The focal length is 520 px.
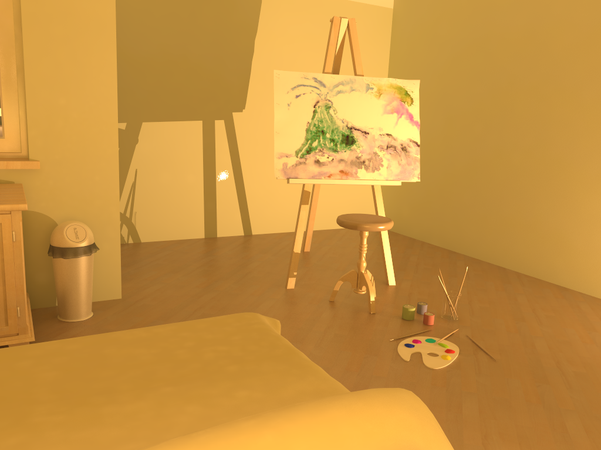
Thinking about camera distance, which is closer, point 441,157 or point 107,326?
point 107,326

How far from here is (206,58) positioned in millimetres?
4544

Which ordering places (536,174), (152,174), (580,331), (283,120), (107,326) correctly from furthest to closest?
(152,174) > (536,174) > (283,120) > (580,331) > (107,326)

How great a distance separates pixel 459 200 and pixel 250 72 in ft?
7.35

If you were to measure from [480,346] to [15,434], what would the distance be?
2230mm

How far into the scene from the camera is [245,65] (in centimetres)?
472

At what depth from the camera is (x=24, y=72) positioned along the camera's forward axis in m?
2.73

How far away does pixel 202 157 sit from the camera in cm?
470

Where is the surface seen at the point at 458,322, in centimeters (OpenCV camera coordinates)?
(93, 57, 306)

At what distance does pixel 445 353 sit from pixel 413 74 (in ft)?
11.0

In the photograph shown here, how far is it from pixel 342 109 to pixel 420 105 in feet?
6.00

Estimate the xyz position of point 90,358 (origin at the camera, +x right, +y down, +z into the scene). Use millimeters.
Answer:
(-601, 381, 1486)

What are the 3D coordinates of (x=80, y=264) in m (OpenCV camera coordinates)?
(-1.16, 0.21, 2.75)

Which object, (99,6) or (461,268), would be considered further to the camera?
(461,268)

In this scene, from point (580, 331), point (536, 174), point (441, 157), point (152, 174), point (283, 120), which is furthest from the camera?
point (441, 157)

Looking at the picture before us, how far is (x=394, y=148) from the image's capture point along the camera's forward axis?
3.63 metres

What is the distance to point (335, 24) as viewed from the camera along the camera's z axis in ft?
11.7

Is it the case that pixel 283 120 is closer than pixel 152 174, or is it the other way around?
pixel 283 120

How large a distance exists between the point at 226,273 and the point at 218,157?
55.3 inches

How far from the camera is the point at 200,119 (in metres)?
4.62

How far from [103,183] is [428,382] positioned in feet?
6.77

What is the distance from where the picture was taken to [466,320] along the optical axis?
310cm

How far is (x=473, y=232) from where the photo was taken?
181 inches
